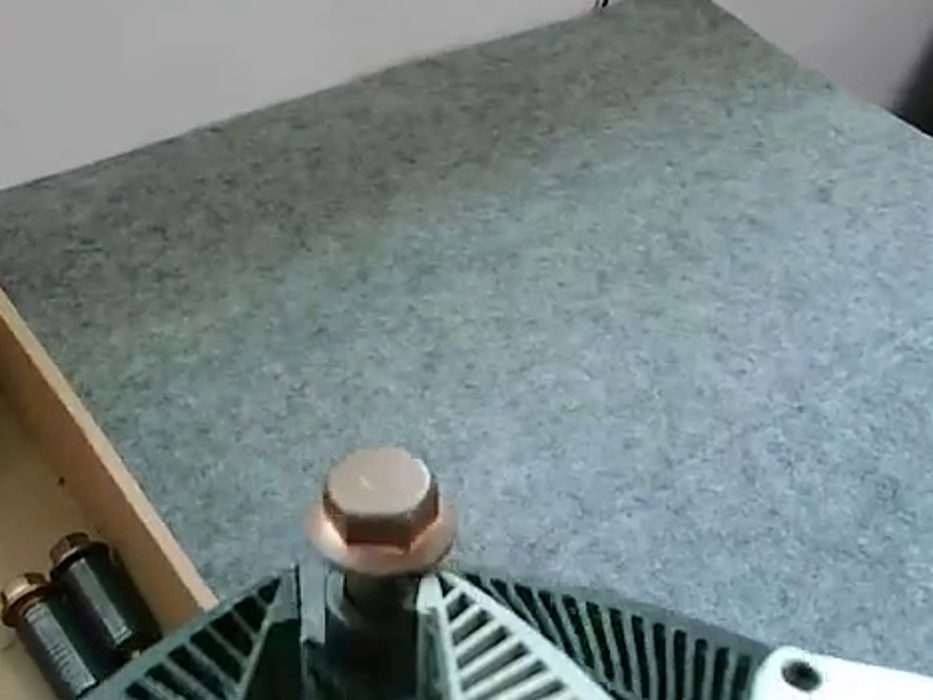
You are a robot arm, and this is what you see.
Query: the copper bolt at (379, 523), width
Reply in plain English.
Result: The width of the copper bolt at (379, 523) is 0.018 meters.
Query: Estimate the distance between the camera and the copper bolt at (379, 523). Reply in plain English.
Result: The copper bolt at (379, 523) is at a depth of 0.111 meters.
